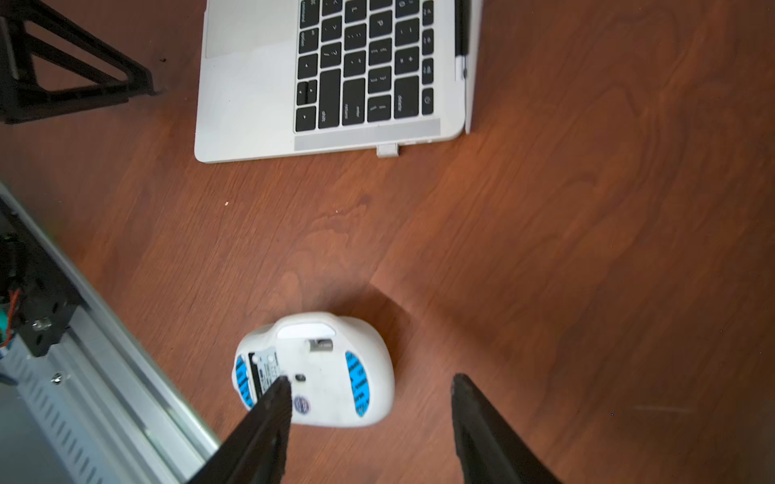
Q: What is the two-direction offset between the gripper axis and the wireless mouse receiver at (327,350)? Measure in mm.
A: 30 mm to the left; 39 mm down
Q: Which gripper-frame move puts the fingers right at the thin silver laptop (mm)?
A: 43 mm to the left; 98 mm up; 170 mm forward
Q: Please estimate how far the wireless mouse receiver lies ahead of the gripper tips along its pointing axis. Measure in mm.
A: 53 mm
